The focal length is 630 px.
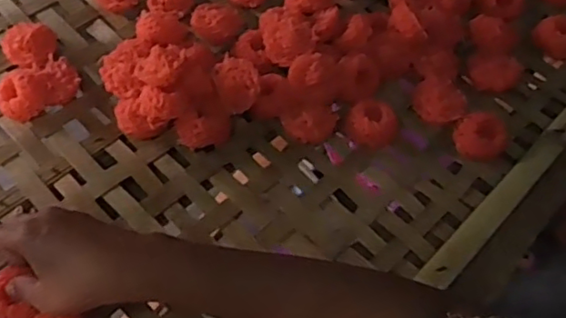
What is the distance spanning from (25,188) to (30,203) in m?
0.017

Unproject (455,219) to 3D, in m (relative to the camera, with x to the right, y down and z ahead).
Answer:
(0.157, 0.055, 0.591)

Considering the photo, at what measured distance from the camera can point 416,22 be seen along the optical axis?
2.160 feet

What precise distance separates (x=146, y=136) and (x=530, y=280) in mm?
1399

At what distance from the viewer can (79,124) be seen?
0.606m

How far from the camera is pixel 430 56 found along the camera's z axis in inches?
26.41

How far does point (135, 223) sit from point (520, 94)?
16.70 inches

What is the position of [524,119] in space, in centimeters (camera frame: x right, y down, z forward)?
(25.1, -4.2, 67.1)

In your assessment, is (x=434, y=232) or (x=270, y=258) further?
(x=434, y=232)

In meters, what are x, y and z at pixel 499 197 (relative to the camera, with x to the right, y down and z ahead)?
(0.204, 0.036, 0.611)

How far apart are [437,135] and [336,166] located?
117mm

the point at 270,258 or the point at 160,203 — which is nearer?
the point at 270,258

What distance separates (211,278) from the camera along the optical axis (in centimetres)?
42.8

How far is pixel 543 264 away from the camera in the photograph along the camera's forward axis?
65.56 inches

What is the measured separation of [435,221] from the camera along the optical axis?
0.590 meters

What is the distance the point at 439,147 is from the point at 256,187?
193 mm

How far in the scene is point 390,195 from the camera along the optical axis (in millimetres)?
602

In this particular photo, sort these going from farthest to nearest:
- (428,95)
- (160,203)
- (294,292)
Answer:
(428,95), (160,203), (294,292)

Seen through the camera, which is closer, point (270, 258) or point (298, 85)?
point (270, 258)

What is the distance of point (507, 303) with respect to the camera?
1745 millimetres

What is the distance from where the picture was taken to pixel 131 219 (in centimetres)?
55.6

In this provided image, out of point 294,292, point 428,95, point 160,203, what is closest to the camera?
point 294,292

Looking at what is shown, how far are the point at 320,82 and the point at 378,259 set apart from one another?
0.180 m
